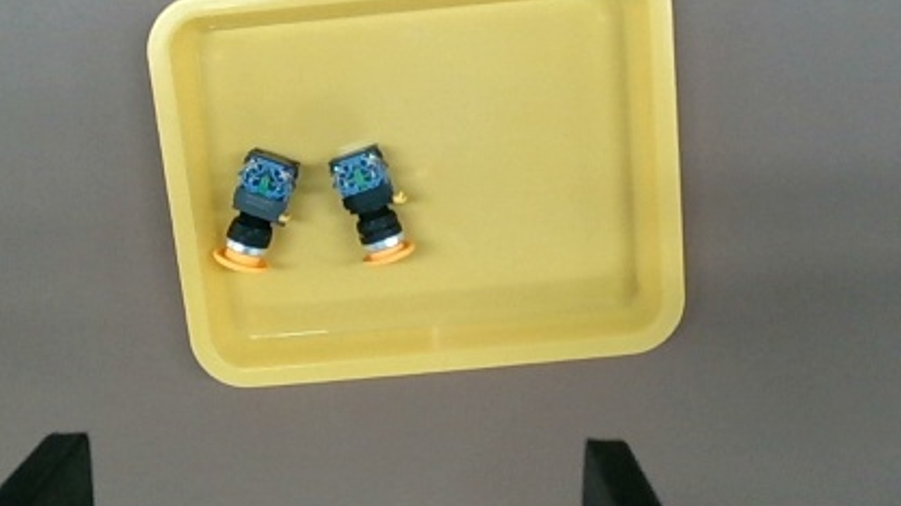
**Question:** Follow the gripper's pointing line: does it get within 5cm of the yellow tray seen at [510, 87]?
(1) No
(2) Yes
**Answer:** (1) No

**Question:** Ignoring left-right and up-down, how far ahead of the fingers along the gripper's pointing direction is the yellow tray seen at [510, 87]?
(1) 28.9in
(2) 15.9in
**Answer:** (2) 15.9in

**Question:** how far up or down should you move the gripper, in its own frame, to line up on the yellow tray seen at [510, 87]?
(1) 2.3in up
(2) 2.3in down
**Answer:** (1) 2.3in up

